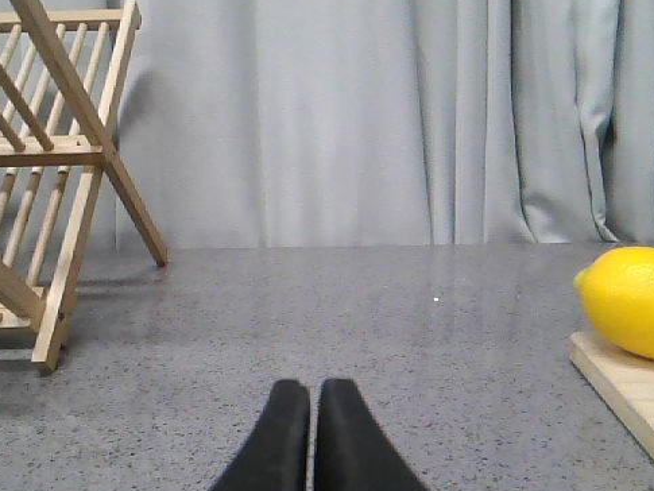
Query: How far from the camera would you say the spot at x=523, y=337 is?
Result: I'd estimate 49.3 centimetres.
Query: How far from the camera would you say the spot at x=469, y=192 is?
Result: I'd estimate 76.0 centimetres.
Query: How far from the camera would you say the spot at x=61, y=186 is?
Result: I'd estimate 54.5 centimetres.
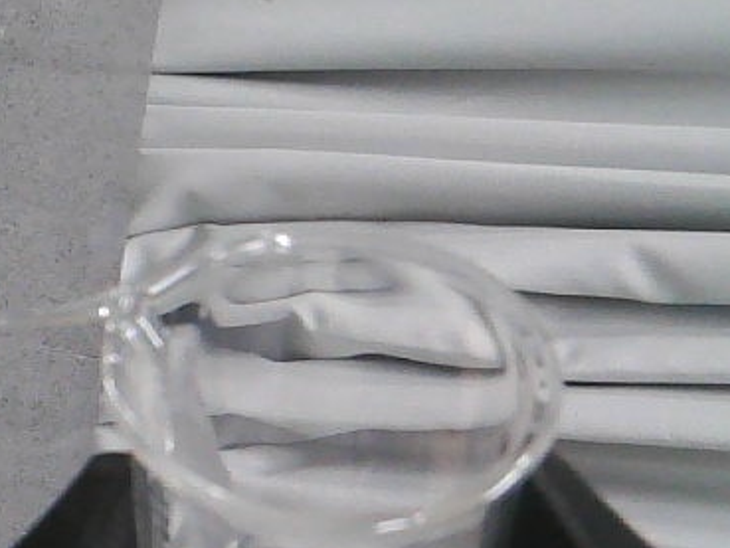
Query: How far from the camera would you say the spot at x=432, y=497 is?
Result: I'd estimate 12.7 centimetres.
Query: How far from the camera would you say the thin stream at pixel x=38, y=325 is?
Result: I'd estimate 55.2 centimetres.
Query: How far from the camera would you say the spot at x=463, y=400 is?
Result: I'd estimate 13.4 centimetres.
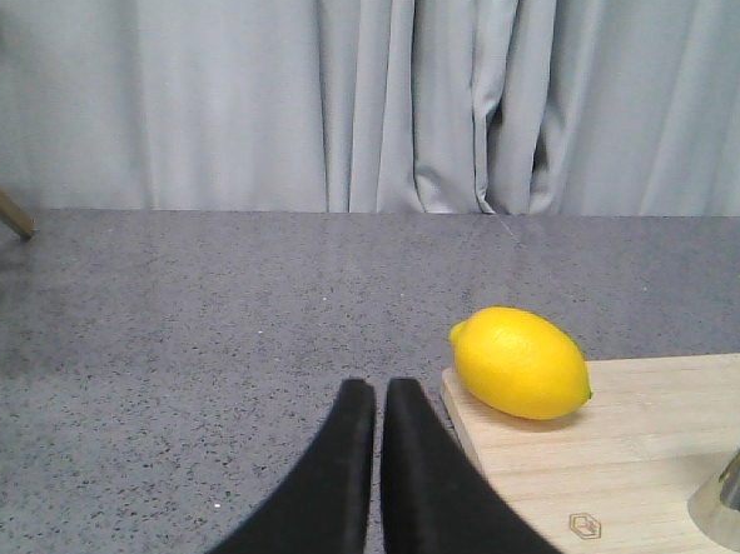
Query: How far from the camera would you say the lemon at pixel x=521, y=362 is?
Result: I'd estimate 36.9 centimetres.
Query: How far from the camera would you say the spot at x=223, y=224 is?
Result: I'd estimate 67.7 centimetres.
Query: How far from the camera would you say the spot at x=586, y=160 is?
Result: I'd estimate 78.0 centimetres.
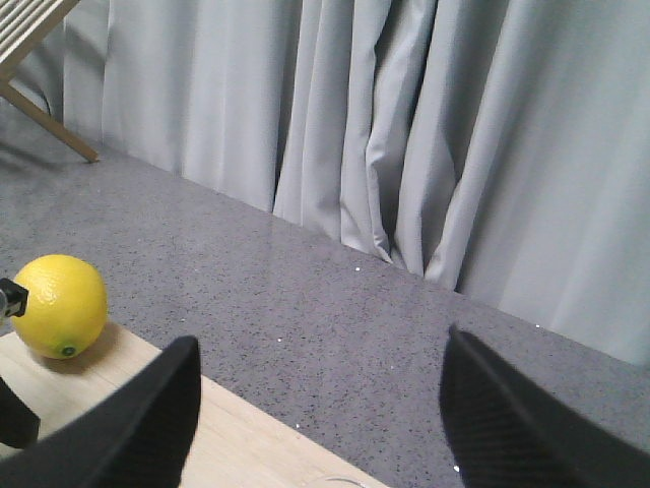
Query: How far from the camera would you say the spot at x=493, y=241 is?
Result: I'd estimate 59.7 centimetres.
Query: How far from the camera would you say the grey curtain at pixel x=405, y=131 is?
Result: I'd estimate 58.1 centimetres.
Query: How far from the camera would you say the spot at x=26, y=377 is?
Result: I'd estimate 35.1 centimetres.
